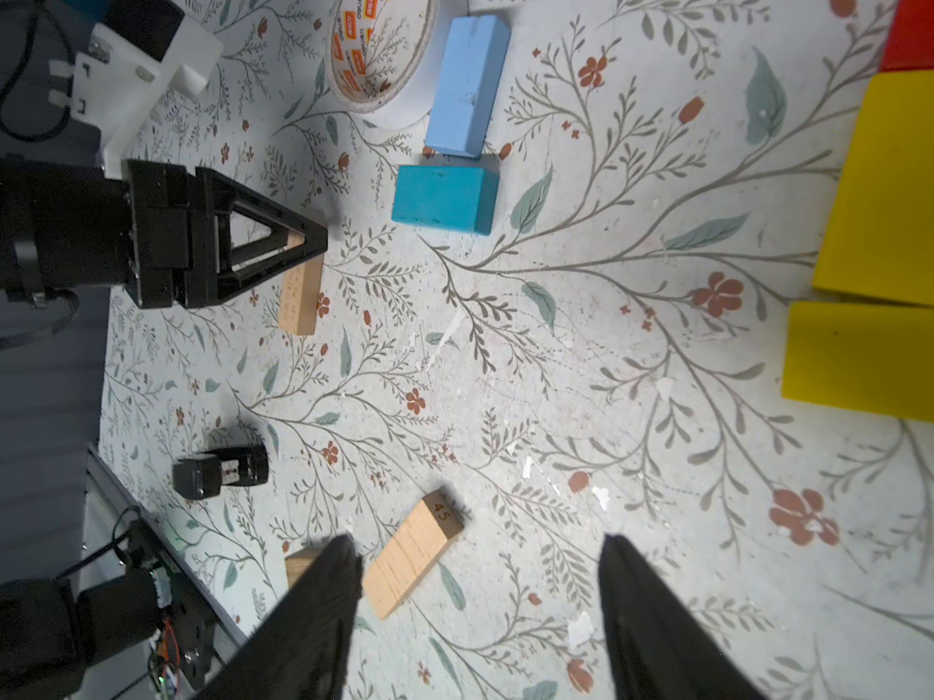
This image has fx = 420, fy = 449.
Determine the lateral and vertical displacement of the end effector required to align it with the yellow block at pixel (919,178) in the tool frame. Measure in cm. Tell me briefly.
Move 12.4 cm right and 6.8 cm up.

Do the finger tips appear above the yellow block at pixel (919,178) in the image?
No.

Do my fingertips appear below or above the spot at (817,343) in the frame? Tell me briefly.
In the frame, the fingertips are below the spot at (817,343).

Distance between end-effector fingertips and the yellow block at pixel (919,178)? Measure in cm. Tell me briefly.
I'd put it at 15.5 cm.

